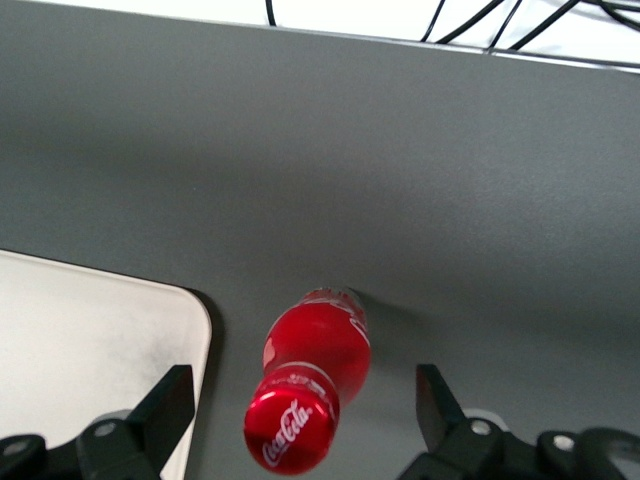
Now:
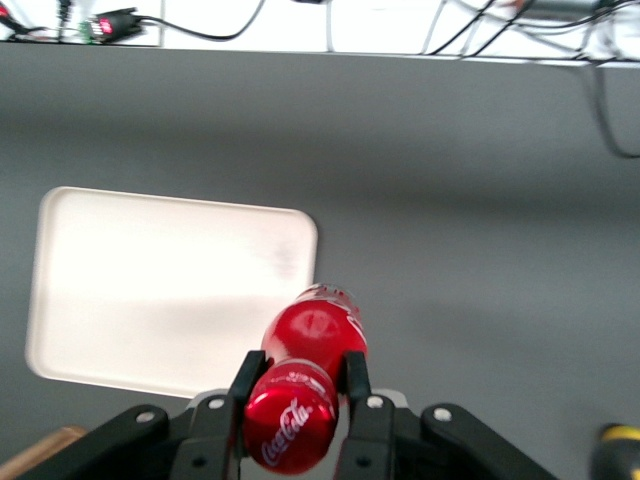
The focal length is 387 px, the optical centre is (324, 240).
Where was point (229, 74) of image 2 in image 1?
[103, 48]
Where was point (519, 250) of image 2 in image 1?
[565, 393]
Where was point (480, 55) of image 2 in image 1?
[522, 50]
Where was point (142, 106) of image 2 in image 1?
out of view
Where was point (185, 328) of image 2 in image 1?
out of view
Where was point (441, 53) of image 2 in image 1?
[456, 42]
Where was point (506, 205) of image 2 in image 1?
[548, 312]
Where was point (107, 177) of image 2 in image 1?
out of view
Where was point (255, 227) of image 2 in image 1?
[117, 306]
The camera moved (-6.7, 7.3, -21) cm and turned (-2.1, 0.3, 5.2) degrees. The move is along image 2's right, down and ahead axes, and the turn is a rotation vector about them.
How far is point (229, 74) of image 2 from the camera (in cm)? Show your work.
In image 1: (103, 48)
Lens distortion: small
Without the rotation = (103, 48) rotated by (2.1, -0.3, -5.2) degrees = (79, 51)
Disparity in x = 79 - 229 = -150 px
Pixels from centre = 79 - 324 = -245 px
Depth = (focal length * move right - pixels from centre * move ahead) / disparity = (387 * (-6.7) - (-245) * (-21)) / (-150) = (-2592.9 - 5145) / (-150) = -7737.9 / (-150) = 51.6 cm
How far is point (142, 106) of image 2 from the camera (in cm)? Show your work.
In image 1: out of view, so can't triangulate
Depth by eye: about 51.9 cm
